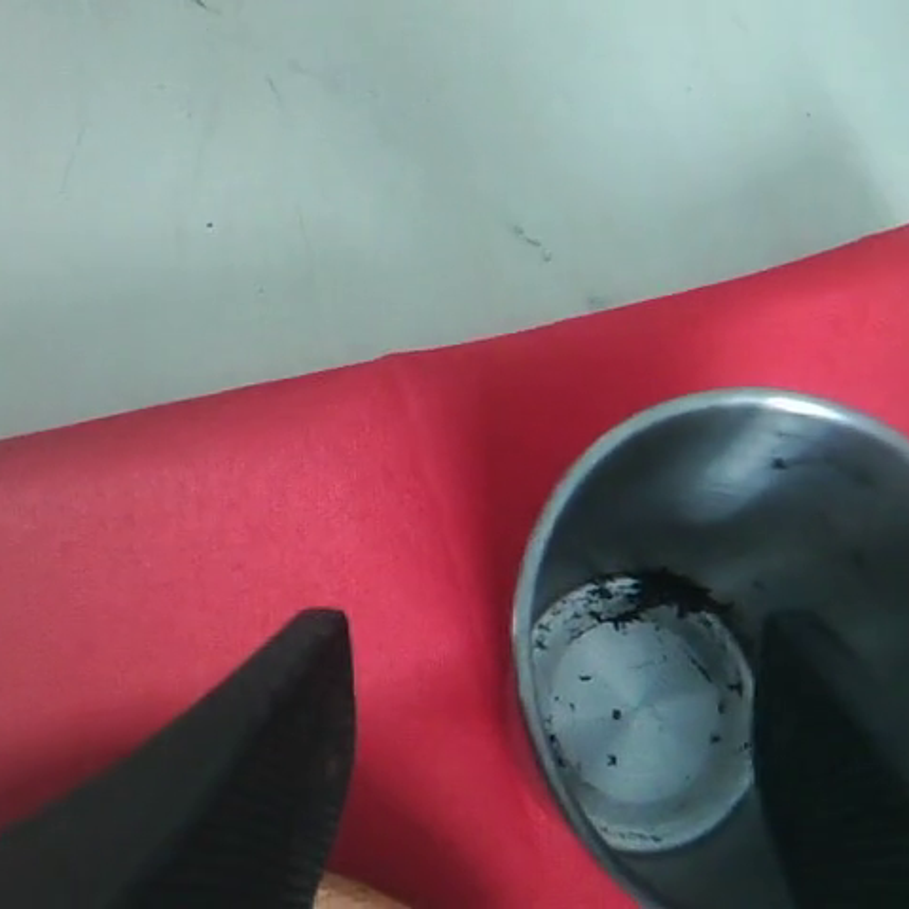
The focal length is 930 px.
Operator: Compute the distance along the gripper's forward axis from the finger tips to the cloth at <131, 550>. Report lengths in cm.
Robot: 6.3
Operator: What's the sideways correction so the jaws line up with the cloth at <131, 550>, in cm? Positive means right.
Robot: -8.3
